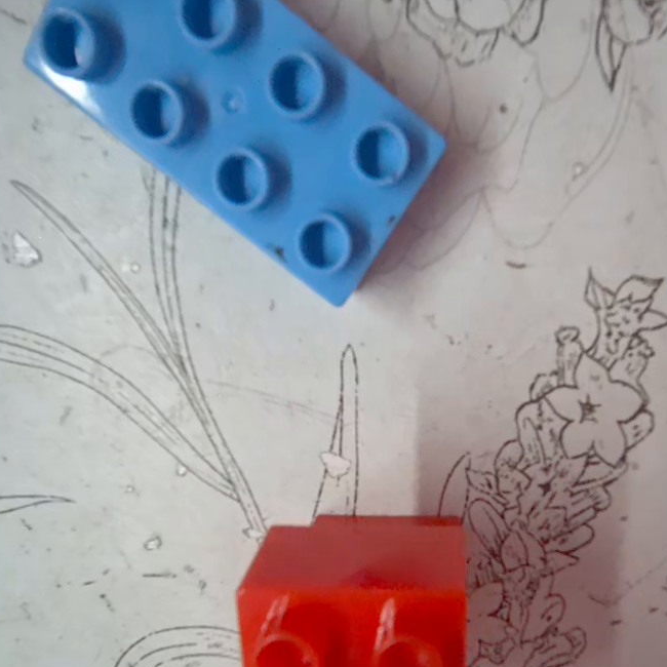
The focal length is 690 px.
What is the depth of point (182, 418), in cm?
14.9
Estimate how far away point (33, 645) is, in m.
0.169
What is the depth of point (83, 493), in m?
0.156
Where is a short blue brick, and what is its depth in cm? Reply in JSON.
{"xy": [165, 42], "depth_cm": 11.0}
